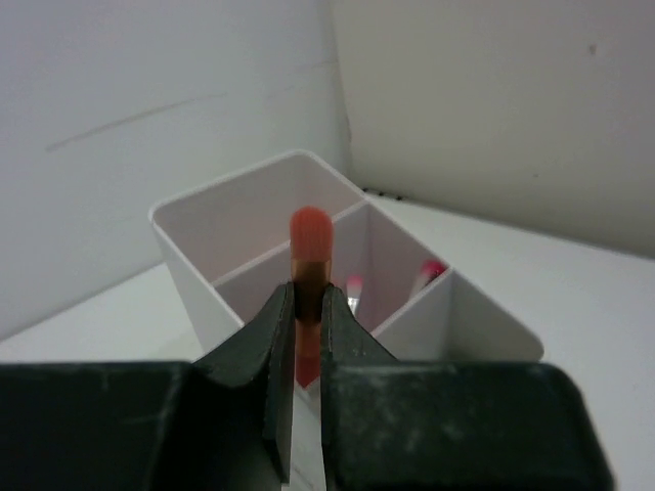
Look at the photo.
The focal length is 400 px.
Tell me if the surface at (154, 141) is nearer to the camera than 20 cm.
Answer:
No
Which one is more in the foreground, the surface at (337, 299) or the surface at (9, 301)?
Answer:
The surface at (337, 299)
Say whether the surface at (339, 48) is located less than 30 cm from the camera that shot this.
Answer:
No
From the camera, how far is the surface at (131, 157)?
Answer:
Around 37.1 cm
